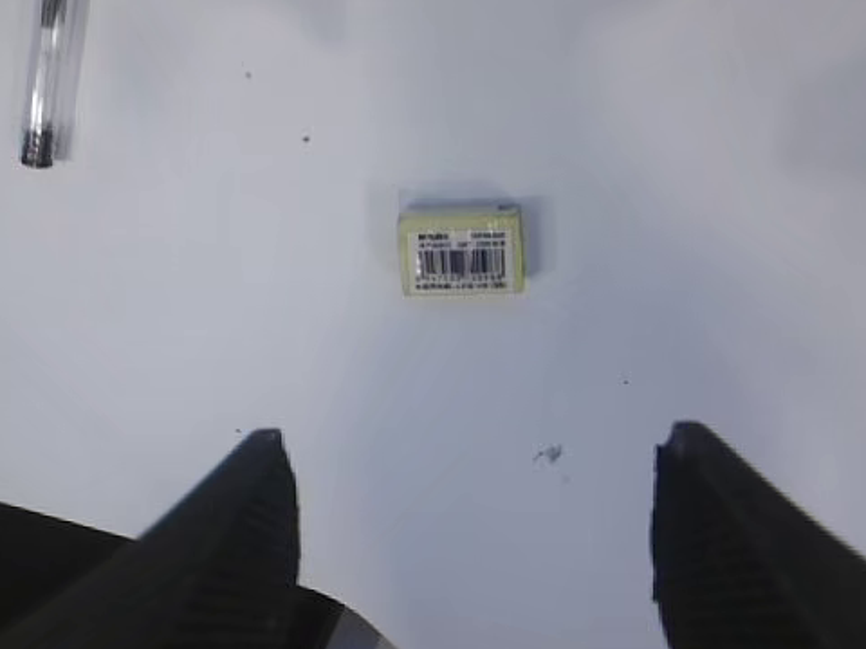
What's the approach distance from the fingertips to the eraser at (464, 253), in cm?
11 cm.
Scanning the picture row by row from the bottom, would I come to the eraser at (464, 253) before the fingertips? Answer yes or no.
No.
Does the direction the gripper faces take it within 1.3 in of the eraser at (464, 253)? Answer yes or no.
Yes.
